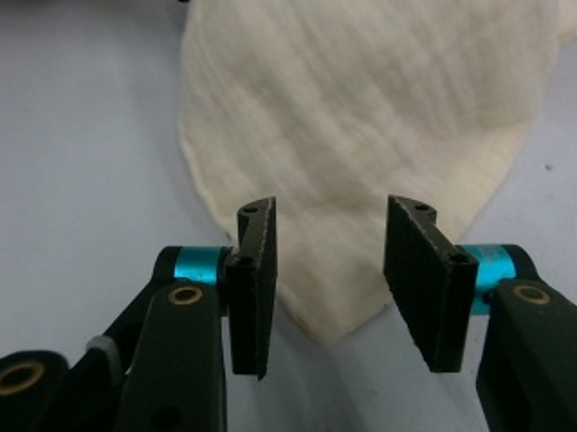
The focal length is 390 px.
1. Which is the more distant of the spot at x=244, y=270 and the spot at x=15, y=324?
the spot at x=15, y=324
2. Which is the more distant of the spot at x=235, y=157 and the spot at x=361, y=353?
the spot at x=235, y=157
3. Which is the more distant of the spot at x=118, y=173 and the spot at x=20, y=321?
the spot at x=118, y=173
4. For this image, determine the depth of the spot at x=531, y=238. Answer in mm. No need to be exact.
113 millimeters
